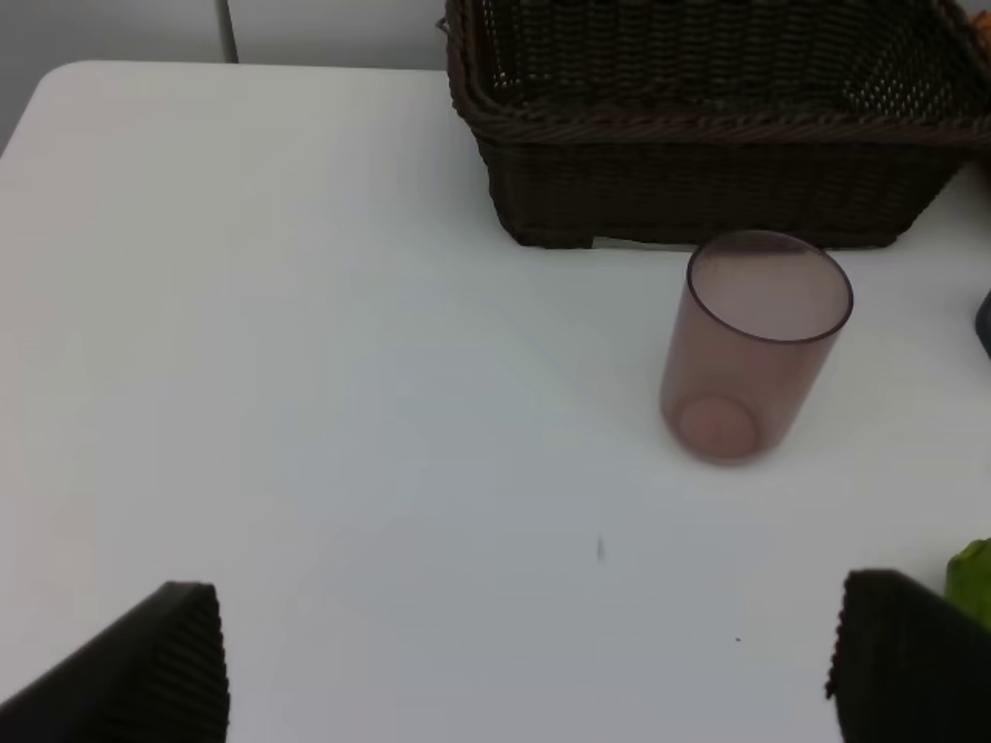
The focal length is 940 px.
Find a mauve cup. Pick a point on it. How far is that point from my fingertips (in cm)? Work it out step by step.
Where the fingertips would meet: pixel (529, 606), depth ~ 12.4 cm
Mauve cup: pixel (765, 308), depth ~ 42.5 cm
Forward = object depth - fingertip depth = 42.5 - 12.4 = 30.1 cm
Right of the fingertips ~ 11.4 cm
Down from the fingertips ~ -6.1 cm
Straight-line distance = sqrt(forward**2 + right**2 + down**2) = sqrt(30.1**2 + 11.4**2 + (-6.1)**2) = 32.8 cm
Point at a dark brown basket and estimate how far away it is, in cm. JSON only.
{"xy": [630, 119], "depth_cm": 45.8}
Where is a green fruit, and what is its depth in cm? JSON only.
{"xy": [968, 571], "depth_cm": 38.5}
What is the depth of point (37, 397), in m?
0.45
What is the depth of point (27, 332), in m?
0.48
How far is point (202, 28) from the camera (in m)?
0.66
